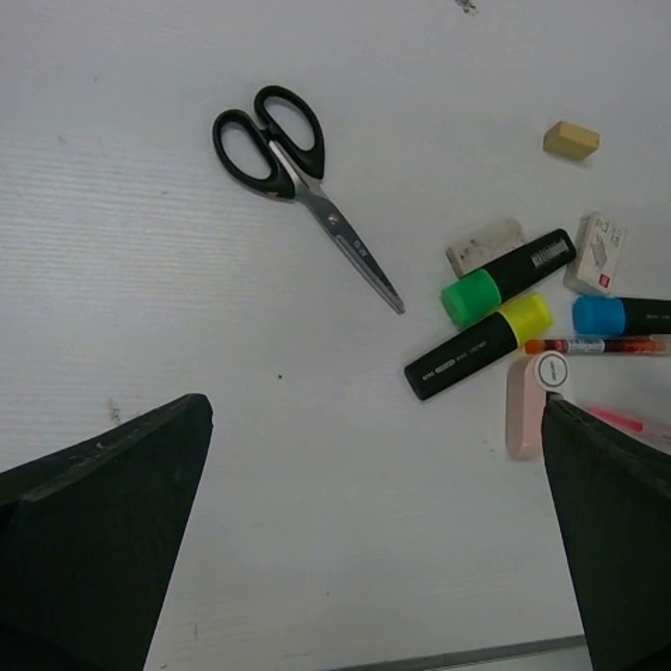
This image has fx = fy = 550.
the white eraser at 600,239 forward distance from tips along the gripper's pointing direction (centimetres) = 21.6
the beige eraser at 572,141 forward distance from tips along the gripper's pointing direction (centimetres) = 26.6
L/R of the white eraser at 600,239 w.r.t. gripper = right
